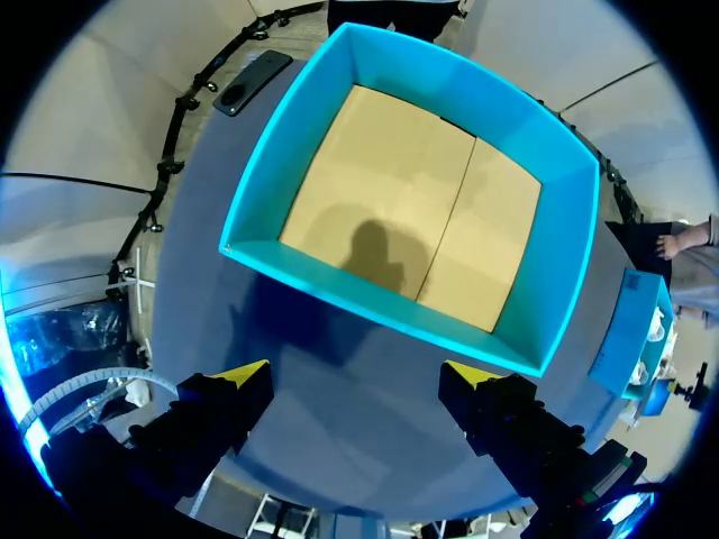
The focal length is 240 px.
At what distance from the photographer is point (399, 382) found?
1.150 feet

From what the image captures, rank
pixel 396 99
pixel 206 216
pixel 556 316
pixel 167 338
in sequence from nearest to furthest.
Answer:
pixel 556 316
pixel 396 99
pixel 206 216
pixel 167 338

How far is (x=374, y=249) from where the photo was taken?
0.323 metres

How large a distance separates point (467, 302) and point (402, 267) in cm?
11.5

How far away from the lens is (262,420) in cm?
37.1

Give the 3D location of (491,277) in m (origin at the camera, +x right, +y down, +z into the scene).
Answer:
(0.205, 0.005, 0.323)

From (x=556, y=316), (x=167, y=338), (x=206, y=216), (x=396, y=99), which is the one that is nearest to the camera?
(x=556, y=316)

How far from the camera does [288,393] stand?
1.179 ft

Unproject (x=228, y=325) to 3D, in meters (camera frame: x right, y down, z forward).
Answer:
(-0.214, 0.083, 0.347)

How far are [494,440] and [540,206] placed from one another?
0.394m

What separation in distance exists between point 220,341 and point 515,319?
47.5cm

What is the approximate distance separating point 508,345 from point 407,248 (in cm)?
20.5

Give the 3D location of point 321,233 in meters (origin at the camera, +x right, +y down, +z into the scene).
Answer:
(-0.049, -0.058, 0.322)

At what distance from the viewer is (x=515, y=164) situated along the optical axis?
29.7 centimetres

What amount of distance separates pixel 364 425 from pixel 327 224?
13.56 inches

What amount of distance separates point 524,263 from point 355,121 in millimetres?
338

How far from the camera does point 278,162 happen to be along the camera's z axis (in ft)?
0.715

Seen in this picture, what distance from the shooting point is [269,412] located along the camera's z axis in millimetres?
367

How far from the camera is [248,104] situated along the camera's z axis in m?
0.299

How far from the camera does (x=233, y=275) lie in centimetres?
33.6

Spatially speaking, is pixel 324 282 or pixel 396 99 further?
pixel 396 99
